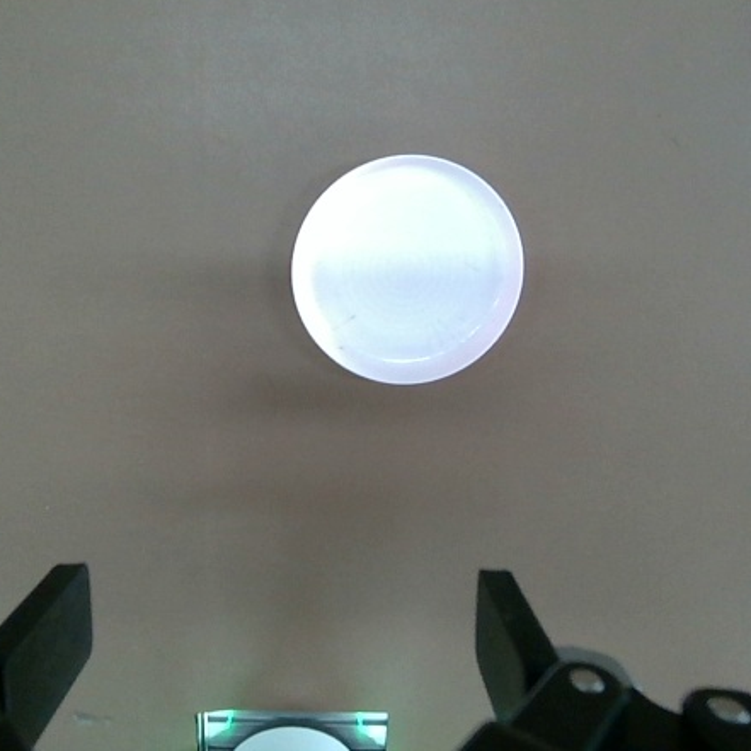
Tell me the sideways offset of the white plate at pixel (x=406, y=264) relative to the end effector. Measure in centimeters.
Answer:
7.5 cm right
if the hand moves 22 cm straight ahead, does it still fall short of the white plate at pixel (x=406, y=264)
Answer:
yes
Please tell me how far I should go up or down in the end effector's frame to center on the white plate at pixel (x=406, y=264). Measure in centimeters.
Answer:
8.1 cm up
